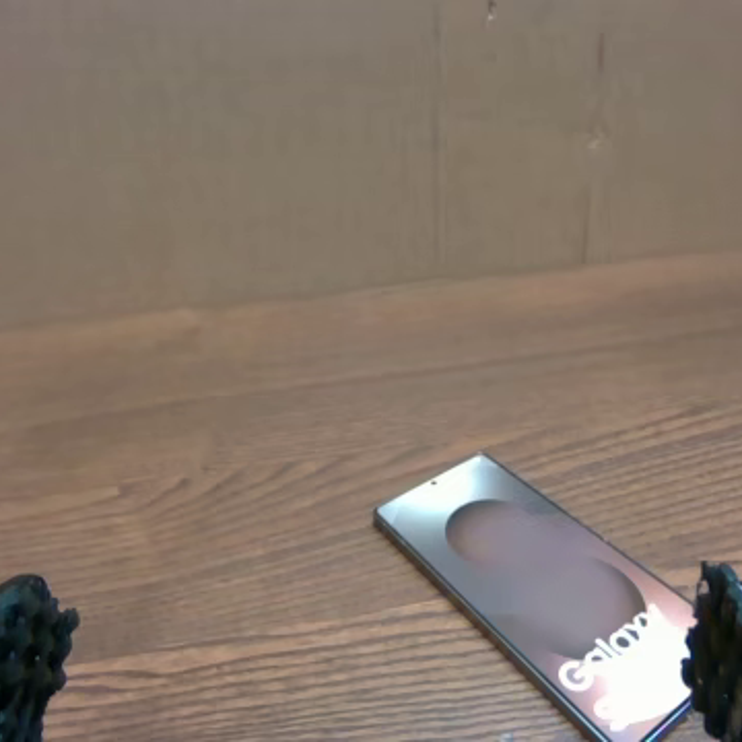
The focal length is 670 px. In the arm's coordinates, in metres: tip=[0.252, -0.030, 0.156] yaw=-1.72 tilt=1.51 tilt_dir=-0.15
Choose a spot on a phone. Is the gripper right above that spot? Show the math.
Phone: pixel (576, 611)
Spot straight below the gripper: below the picture
Offset right in the picture ~ 0.079 m
Offset up in the picture ~ 0.133 m
Picture right, in the arm's axes = (cos(yaw), sin(yaw)) = (cos(-1.72), sin(-1.72)) = (-0.149, -0.989)
Picture up, in the arm's axes = (-sin(yaw), cos(yaw)) = (0.989, -0.149)
Move = offset right * picture right + offset up * picture up = 0.079 * (-0.149, -0.989) + 0.133 * (0.989, -0.149) = (0.120, -0.098) m
New position = tip + move = (0.252, -0.030) + (0.120, -0.098) = (0.372, -0.128) m
Length of the move = sqrt(0.120**2 + (-0.098)**2) = 0.155 m
Lined up (within 0.02 m)? 0.155 >= 0.02, so no
